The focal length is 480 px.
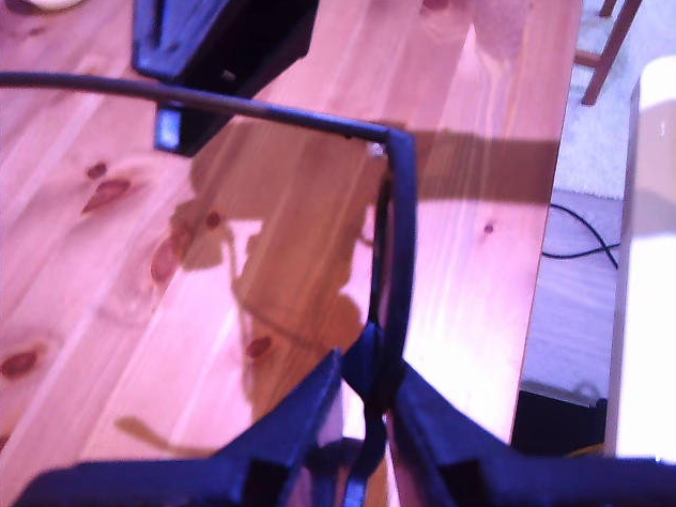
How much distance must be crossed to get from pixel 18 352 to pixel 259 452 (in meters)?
0.297

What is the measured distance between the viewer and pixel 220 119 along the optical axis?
13.8cm

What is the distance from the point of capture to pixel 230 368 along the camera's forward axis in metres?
0.288

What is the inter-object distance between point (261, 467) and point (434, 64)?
0.384 meters

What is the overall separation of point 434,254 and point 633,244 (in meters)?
0.115

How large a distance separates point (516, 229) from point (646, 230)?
73 mm

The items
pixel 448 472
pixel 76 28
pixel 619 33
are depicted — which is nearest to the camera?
pixel 448 472

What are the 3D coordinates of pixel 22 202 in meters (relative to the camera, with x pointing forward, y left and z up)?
(0.369, 0.236, 0.038)

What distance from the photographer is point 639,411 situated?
23.6 cm

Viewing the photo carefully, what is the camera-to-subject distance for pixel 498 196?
1.062 feet

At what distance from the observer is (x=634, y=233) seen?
0.287m

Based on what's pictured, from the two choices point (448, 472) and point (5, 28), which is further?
point (5, 28)

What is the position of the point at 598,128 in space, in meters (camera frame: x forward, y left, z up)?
(1.096, -0.590, 0.282)

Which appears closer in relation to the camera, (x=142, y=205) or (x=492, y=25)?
(x=142, y=205)

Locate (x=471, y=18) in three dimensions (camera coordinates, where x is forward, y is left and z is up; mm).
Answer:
(410, -112, 198)

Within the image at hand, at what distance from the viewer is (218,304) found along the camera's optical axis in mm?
309

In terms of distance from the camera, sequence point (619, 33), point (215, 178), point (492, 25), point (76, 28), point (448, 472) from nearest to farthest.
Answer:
point (448, 472)
point (215, 178)
point (492, 25)
point (76, 28)
point (619, 33)

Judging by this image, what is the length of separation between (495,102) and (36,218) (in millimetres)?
349

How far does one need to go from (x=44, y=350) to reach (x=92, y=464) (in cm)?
29.5

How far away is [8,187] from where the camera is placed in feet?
1.241

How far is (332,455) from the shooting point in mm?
109

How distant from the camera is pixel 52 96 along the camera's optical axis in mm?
423

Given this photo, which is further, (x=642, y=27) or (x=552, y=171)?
(x=642, y=27)
